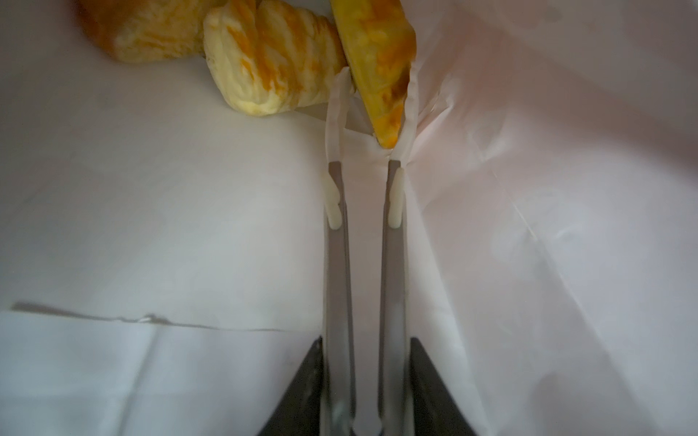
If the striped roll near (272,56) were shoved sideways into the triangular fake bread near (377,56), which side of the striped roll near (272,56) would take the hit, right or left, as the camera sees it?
Right.

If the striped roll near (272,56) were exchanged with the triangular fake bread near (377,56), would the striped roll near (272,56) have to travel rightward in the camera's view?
Yes.

